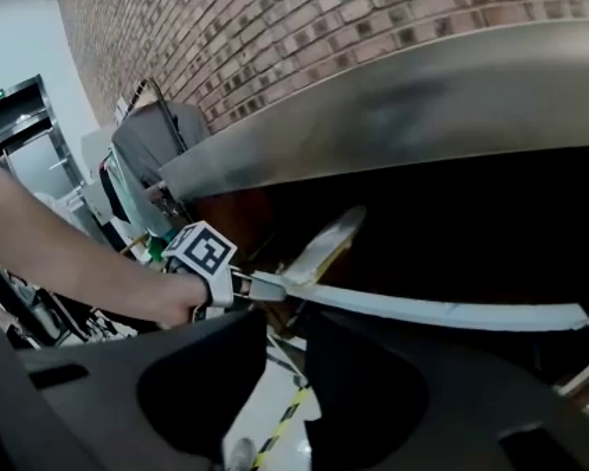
camera range to the point at x=160, y=99	667 mm
camera range to the point at x=209, y=61	666 mm
camera range to the point at x=181, y=291	263 mm
camera range to the point at x=282, y=284	437 mm
camera range to the point at x=317, y=127	156 mm
camera range to the point at x=125, y=79	1041 mm
point-to-point distance the point at x=317, y=127–the point at x=125, y=79	1909 mm
